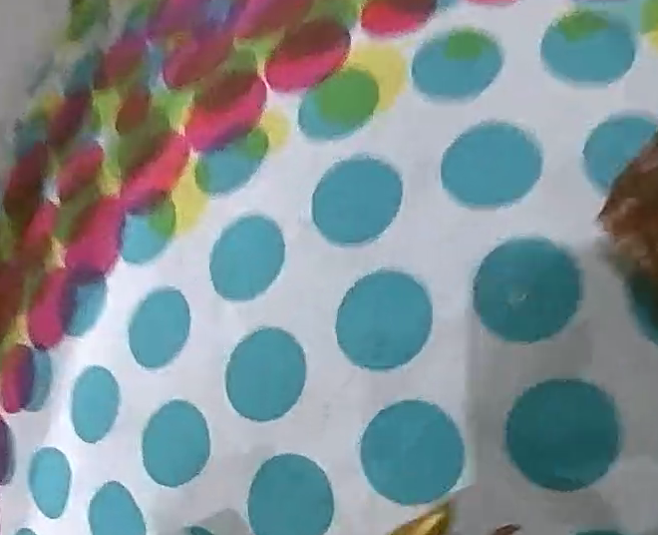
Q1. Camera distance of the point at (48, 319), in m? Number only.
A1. 0.204

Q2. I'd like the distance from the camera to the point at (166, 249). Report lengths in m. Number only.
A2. 0.183

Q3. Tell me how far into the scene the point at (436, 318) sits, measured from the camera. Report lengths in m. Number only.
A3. 0.138

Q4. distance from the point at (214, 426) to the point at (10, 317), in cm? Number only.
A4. 11.5

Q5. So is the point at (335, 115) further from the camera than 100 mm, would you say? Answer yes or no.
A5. Yes

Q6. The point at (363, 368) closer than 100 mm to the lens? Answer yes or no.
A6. No

